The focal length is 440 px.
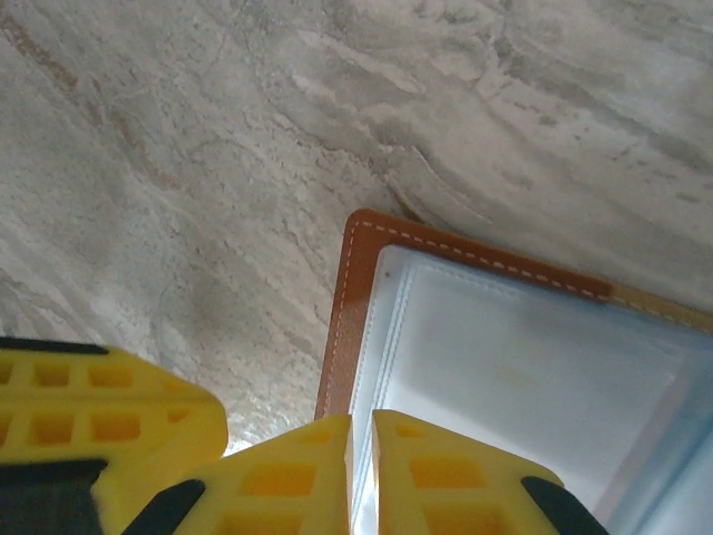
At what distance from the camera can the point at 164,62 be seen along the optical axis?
0.126 meters

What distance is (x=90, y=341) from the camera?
203mm

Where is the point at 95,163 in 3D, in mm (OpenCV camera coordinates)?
(-96, -38, 158)

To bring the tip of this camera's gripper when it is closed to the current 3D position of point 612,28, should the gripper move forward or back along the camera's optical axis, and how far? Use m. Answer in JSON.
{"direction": "back", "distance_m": 0.019}

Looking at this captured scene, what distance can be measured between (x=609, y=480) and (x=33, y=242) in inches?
9.36

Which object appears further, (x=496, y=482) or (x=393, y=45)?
(x=393, y=45)

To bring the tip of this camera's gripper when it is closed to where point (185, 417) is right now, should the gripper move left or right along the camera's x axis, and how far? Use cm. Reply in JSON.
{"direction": "left", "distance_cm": 4.4}

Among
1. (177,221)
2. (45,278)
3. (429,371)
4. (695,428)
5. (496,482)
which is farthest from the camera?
(45,278)

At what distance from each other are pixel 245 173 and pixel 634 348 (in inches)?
4.12

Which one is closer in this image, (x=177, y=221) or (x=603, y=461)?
(x=603, y=461)

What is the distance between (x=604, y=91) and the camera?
7.8 centimetres

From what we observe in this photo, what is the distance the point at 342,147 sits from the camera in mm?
107

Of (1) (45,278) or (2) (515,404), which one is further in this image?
(1) (45,278)

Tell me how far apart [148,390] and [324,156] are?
0.246 feet

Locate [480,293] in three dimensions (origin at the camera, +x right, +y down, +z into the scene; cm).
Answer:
(2.7, 0.6, 9.7)

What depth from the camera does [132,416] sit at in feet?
0.334

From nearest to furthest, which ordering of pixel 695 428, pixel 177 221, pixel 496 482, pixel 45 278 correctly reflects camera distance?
pixel 496 482
pixel 695 428
pixel 177 221
pixel 45 278

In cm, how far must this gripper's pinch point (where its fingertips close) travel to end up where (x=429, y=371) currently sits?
2.5

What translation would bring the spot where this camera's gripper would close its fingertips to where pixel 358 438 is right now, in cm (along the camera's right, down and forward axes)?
(-0.1, 1.5, 3.6)

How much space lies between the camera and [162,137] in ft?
0.447

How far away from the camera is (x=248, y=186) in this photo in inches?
4.93

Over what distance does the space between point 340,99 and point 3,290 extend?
0.235 m

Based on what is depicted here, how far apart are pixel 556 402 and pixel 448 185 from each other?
53mm

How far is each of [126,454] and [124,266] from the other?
9.9 centimetres

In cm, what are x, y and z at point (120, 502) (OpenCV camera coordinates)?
(-4.7, 4.7, 8.6)

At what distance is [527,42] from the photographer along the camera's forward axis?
81 millimetres

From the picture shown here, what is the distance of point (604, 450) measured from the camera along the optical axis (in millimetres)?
92
